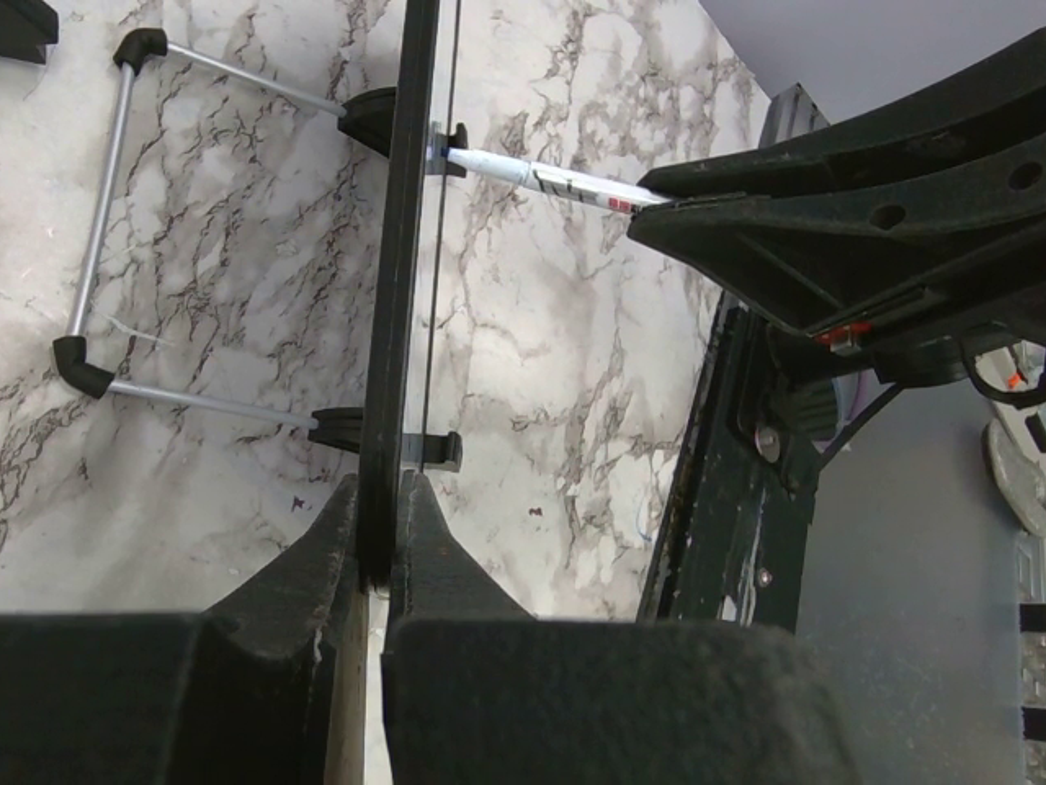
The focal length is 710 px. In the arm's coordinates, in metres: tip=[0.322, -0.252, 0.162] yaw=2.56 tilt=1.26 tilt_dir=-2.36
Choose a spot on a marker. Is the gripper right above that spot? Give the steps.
Marker: at (564, 183)
Where the gripper would land: (184, 555)
Gap right in the image: about 0.087 m
Gap up in the image: about 0.124 m
Image right, in the arm's axes = (cos(yaw), sin(yaw)) = (cos(2.56), sin(2.56)) = (-0.836, 0.549)
Image up, in the arm's axes = (-sin(yaw), cos(yaw)) = (-0.549, -0.836)
Move = gap right * image right + gap up * image up = 0.087 * (-0.836, 0.549) + 0.124 * (-0.549, -0.836) = (-0.141, -0.056) m
New position = tip + move = (0.322, -0.252) + (-0.141, -0.056) = (0.181, -0.308) m
Length of the move = sqrt((-0.141)^2 + (-0.056)^2) = 0.152 m
Lined up (within 0.02 m)? 0.152 >= 0.02, so no
